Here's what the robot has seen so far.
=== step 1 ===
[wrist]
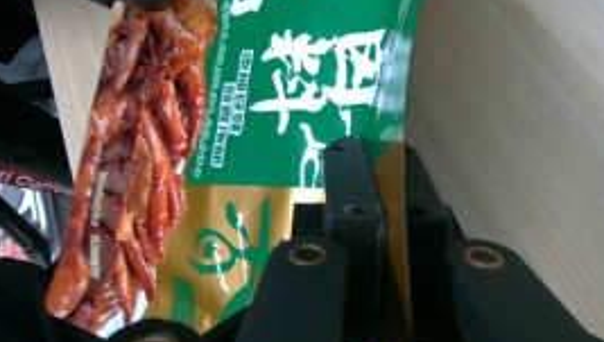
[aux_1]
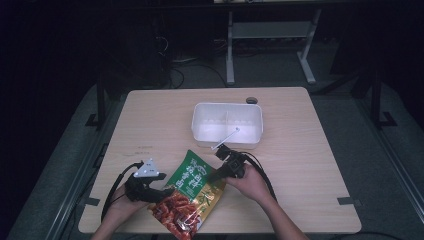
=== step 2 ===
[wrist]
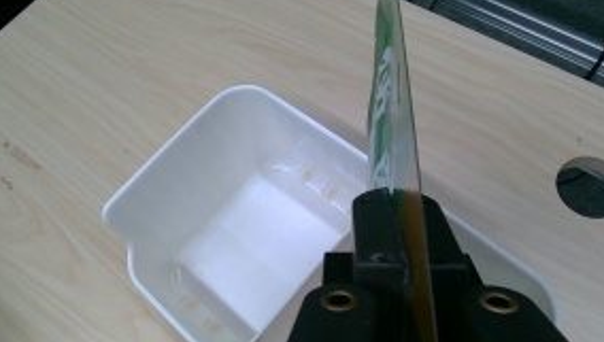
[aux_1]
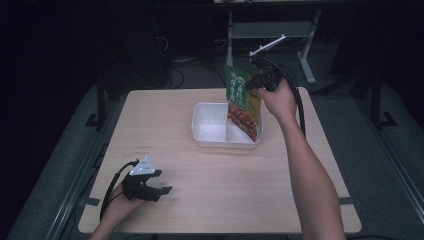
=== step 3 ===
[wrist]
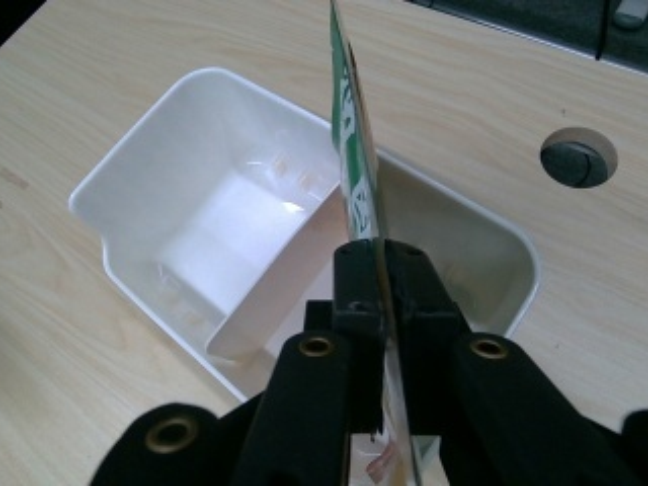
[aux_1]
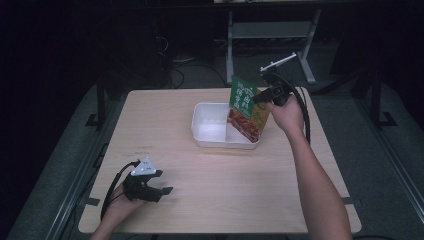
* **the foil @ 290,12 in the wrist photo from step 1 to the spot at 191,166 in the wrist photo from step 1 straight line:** 0.065 m
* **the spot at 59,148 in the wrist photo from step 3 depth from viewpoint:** 0.394 m
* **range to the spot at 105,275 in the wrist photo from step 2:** 0.360 m
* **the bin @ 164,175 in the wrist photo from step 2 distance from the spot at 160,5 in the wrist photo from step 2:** 0.248 m
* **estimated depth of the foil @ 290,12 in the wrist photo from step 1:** 0.151 m
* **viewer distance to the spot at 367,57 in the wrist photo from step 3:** 0.366 m
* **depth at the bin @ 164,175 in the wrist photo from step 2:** 0.295 m
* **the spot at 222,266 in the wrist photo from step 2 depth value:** 0.342 m
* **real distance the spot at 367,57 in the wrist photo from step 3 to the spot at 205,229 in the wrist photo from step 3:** 0.195 m
